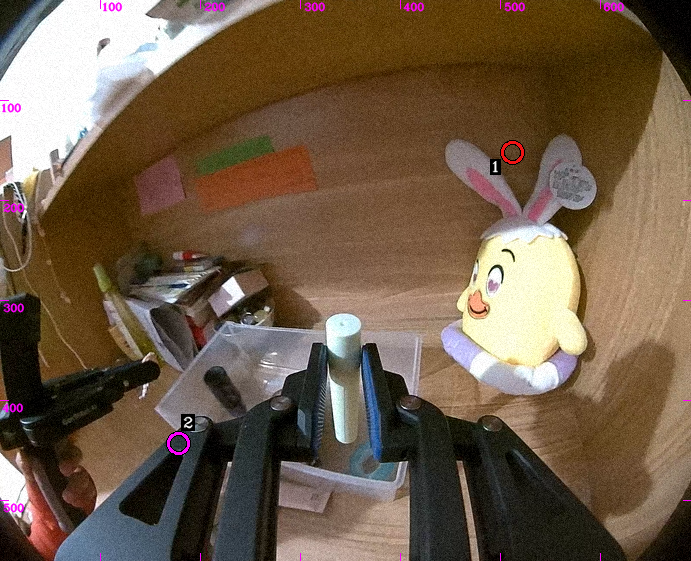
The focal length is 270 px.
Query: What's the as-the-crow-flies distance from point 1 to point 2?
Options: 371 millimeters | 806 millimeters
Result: 371 millimeters
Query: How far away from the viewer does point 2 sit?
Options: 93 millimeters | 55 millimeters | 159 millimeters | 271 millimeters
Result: 55 millimeters
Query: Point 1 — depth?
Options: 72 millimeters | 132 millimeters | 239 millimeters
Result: 239 millimeters
